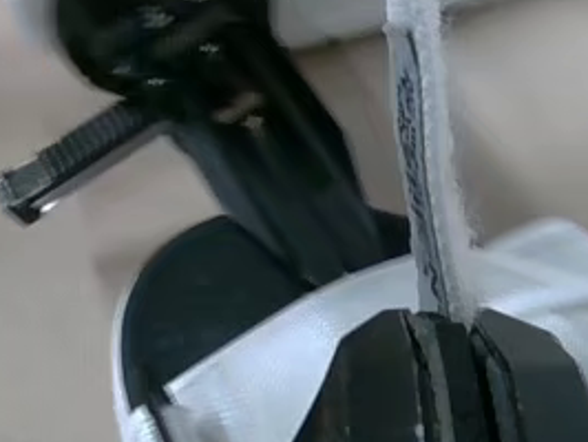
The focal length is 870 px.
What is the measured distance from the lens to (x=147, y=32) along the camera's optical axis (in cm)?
17.9

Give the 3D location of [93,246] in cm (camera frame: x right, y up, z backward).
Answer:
(-5.4, -0.7, -23.8)

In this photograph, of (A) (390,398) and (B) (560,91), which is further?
(B) (560,91)

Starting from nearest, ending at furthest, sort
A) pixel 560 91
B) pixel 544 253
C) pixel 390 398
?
1. pixel 390 398
2. pixel 544 253
3. pixel 560 91

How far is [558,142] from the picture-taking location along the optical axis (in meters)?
0.26

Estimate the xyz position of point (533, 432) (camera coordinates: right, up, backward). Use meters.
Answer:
(0.018, -0.016, -0.065)

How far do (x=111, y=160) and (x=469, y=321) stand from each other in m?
0.15

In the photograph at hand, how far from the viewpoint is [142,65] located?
0.604 ft

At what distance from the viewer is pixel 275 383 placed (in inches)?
6.07

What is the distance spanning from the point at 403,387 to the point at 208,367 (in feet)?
0.33

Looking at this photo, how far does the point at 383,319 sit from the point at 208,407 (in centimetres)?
8.5

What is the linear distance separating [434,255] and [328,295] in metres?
0.08

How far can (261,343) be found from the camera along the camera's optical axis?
16.5 centimetres

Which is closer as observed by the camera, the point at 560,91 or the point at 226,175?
the point at 226,175

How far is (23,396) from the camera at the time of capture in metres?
0.20

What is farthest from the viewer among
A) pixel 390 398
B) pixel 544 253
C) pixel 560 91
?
pixel 560 91

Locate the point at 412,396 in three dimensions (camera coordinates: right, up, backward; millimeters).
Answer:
(10, -15, -71)

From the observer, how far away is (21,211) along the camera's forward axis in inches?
8.67

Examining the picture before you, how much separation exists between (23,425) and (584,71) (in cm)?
20.1

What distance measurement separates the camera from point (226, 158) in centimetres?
19.0

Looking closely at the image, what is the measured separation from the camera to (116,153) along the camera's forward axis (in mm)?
223

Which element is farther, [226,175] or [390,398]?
[226,175]

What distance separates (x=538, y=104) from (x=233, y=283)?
0.429 ft
